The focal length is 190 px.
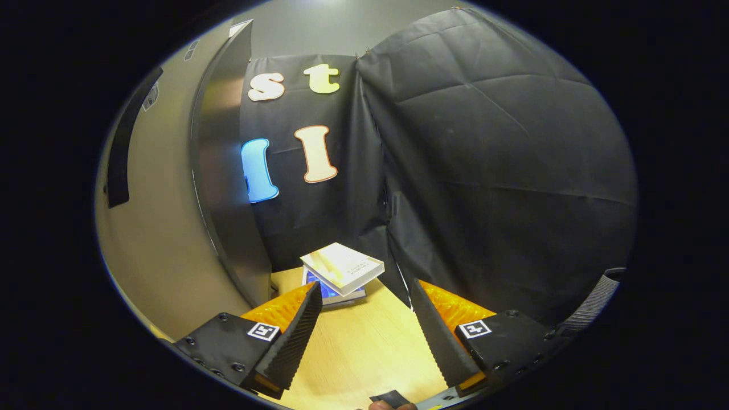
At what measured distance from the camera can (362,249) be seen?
0.906 m

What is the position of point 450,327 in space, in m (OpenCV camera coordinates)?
(0.047, 0.073, 0.071)

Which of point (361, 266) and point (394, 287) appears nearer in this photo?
point (361, 266)

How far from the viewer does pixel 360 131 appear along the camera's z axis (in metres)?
0.846

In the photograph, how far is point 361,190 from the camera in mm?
873

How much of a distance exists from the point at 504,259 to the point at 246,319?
0.606 m

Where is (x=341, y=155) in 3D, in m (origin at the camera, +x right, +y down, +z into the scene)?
(-0.118, -0.301, 0.847)

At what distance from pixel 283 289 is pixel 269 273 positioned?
0.129 metres

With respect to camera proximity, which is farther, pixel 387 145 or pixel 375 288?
pixel 387 145

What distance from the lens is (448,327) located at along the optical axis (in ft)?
0.233

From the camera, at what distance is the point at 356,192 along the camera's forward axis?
0.878 m

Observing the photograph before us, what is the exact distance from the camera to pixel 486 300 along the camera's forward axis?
46.7 centimetres

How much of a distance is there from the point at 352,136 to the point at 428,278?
853 mm

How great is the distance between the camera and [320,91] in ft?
2.418

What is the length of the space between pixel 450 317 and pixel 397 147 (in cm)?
74.3

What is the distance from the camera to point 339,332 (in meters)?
0.362

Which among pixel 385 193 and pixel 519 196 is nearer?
pixel 519 196
